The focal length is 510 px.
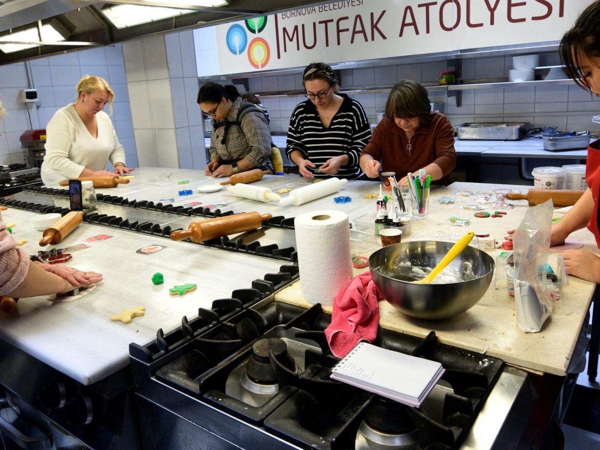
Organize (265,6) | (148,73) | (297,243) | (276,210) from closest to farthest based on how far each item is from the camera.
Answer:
(297,243)
(276,210)
(265,6)
(148,73)

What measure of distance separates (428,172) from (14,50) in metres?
4.48

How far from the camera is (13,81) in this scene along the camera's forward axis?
6.56m

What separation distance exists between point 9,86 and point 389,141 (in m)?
5.59

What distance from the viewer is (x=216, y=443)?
3.40 ft

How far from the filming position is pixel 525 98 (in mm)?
5122

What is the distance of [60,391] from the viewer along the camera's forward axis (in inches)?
48.2

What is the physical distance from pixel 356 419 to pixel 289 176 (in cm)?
261

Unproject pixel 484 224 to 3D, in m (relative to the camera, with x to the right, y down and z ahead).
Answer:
(0.71, 0.00, 2.00)

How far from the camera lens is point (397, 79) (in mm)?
5712

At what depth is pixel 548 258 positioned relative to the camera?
1.38m

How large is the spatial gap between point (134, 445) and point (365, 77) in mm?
5378

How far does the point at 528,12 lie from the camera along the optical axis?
14.0ft

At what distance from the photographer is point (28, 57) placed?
5.01 m

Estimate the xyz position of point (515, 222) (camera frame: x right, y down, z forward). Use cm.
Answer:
(83, -1, 201)

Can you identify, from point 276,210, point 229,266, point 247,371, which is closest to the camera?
point 247,371

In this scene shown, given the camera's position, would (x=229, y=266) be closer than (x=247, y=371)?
No

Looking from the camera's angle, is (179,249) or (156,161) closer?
(179,249)

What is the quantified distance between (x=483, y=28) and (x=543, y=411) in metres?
4.10

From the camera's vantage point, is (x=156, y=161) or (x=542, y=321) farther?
(x=156, y=161)

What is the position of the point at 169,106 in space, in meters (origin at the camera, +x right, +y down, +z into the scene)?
(-1.39, -1.25, 5.44)

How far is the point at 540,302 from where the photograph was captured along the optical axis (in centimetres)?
114

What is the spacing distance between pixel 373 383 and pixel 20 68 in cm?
721
